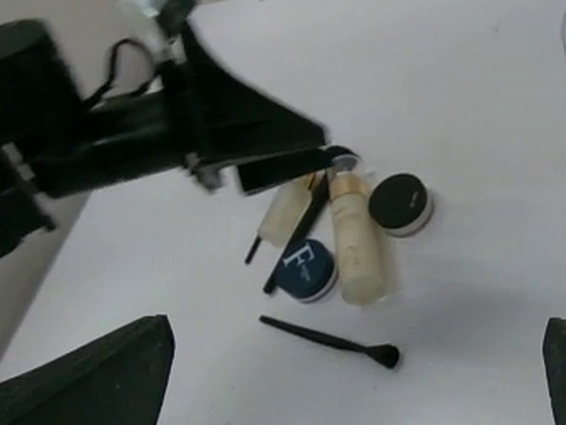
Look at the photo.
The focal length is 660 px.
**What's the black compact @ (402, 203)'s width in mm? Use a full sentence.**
A grasp on the black compact @ (402, 203) requires a jaw opening of about 60 mm.

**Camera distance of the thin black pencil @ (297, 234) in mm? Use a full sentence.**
The thin black pencil @ (297, 234) lies at roughly 728 mm from the camera.

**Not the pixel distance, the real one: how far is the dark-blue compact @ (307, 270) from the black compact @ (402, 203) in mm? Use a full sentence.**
Going straight from the dark-blue compact @ (307, 270) to the black compact @ (402, 203) covers 119 mm.

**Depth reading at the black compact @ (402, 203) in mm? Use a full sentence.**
Looking through the camera, the black compact @ (402, 203) is about 662 mm away.

